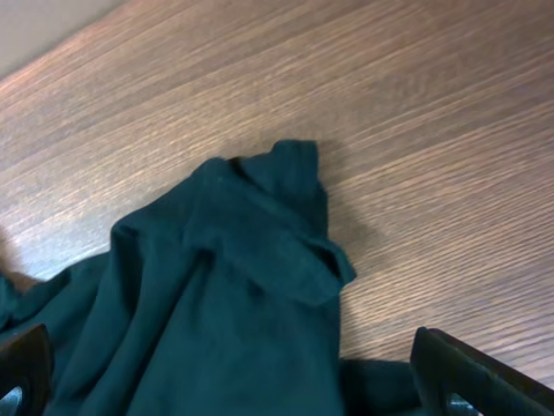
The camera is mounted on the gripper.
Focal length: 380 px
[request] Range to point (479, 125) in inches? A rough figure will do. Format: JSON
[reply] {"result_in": 10}
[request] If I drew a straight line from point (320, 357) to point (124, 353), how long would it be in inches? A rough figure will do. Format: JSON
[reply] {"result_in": 5}
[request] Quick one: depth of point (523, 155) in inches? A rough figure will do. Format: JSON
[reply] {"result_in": 9}
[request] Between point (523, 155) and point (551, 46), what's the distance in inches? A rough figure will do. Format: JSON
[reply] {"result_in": 3}
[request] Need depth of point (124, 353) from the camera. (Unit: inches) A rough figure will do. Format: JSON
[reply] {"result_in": 10}
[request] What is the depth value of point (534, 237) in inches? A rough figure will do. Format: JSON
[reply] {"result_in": 9}
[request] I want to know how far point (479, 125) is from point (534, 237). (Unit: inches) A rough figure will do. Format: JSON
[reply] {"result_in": 3}
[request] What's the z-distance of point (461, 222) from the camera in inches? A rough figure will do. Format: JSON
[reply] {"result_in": 9}
